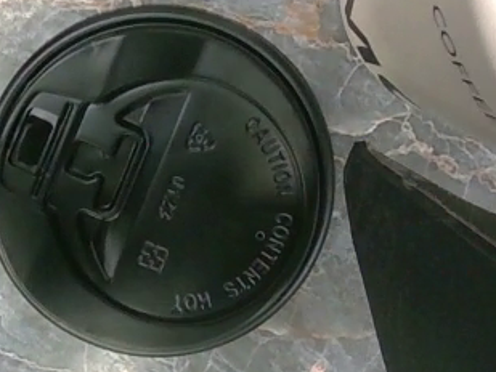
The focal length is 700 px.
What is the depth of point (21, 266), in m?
0.166
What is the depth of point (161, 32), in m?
0.162
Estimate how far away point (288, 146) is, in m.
0.164
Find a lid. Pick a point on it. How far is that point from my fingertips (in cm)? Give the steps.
Where the fingertips would meet: at (148, 165), depth ≈ 15.0 cm
Lid: at (156, 165), depth ≈ 16.3 cm
Ahead = object depth − fingertip depth = 16.3 − 15.0 = 1.3 cm
Right of the fingertips ≈ 0.2 cm
Down from the fingertips ≈ 0.2 cm
Total distance = √(ahead² + right² + down²) = √(1.3² + 0.2² + 0.2²) = 1.3 cm
